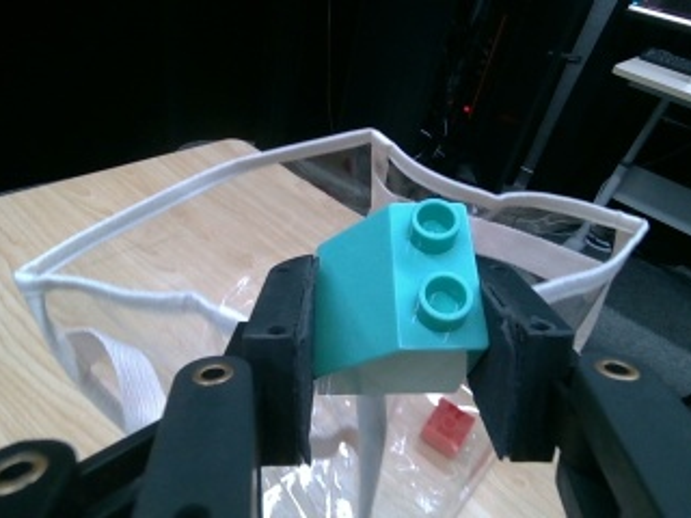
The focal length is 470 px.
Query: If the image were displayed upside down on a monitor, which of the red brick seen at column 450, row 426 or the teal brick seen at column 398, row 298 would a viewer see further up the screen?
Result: the red brick
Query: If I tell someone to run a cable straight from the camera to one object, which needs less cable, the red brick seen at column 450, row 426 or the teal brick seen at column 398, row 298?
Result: the teal brick
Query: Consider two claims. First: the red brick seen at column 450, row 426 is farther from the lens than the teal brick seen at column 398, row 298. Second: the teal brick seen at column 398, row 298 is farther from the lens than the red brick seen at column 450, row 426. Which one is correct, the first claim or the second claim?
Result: the first claim
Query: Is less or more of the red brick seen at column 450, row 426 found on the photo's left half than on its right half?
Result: less
